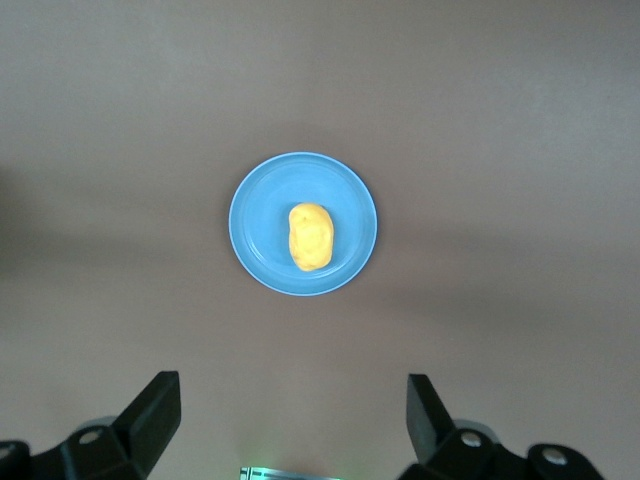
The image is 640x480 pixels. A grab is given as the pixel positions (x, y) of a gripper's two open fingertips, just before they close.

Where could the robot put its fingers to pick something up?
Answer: [[282, 234], [341, 234]]

